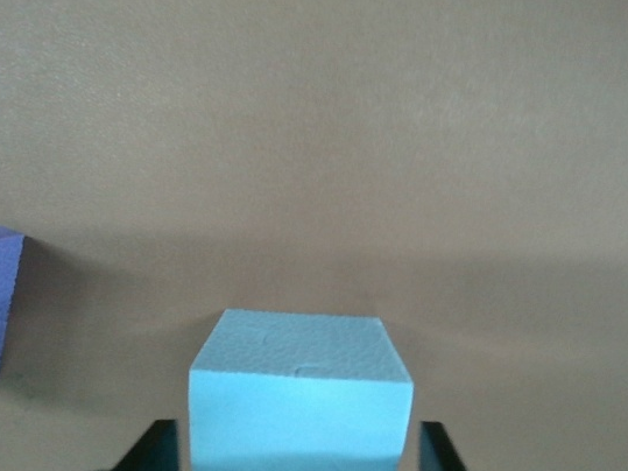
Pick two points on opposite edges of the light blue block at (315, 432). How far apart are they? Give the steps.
Real size ≈ 5.6 cm
Edges: (190, 432), (406, 432)
Size in pixels = 406 - 190 = 216 px
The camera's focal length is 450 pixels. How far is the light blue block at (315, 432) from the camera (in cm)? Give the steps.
Distance from the camera = focal length × real size / size in pixels = 450 × 5.6 / 216 = 11.7 cm
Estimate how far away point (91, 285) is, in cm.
16.7
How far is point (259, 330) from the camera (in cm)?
14.9
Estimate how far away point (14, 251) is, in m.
0.160
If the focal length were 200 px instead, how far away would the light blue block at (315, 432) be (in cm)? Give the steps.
Distance from the camera = focal length × real size / size in pixels = 200 × 5.6 / 216 = 5.2 cm
